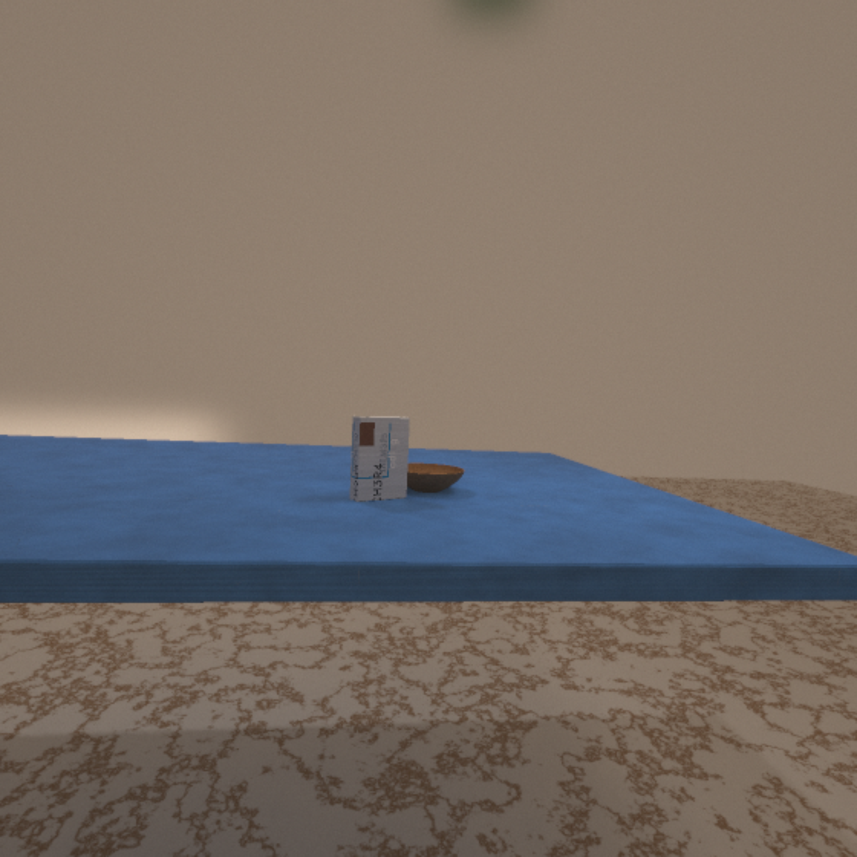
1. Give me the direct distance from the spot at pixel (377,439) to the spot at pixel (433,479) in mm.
90 mm.
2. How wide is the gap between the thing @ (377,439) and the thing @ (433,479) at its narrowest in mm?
8 mm.
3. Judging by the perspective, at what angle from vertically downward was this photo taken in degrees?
86 degrees.
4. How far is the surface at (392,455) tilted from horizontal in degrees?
90 degrees.
